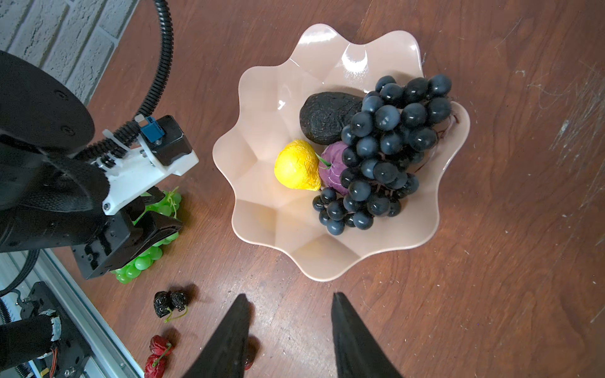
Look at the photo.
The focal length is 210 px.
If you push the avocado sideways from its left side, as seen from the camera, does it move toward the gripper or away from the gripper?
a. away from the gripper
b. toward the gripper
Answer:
a.
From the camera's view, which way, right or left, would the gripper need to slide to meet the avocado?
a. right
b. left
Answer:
a.
